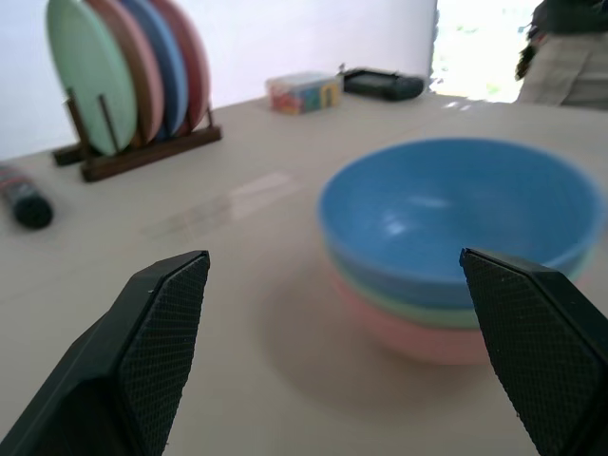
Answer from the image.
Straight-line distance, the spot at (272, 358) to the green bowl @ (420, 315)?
9.4cm
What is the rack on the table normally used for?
Holding plates upright
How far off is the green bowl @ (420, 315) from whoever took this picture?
17.2cm
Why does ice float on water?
Ice floats because it is less dense than liquid water.
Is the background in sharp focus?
No, it's blurry
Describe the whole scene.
A stack of blue, green and pink bowls sits on a pale table between two black gripper fingers. Behind it, colourful plates stand in a dark rack, with a small multicoloured box and a black object further back. A bright window area is visible at the upper right.
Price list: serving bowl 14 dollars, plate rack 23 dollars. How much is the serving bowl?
The serving bowl costs 14 dollars.
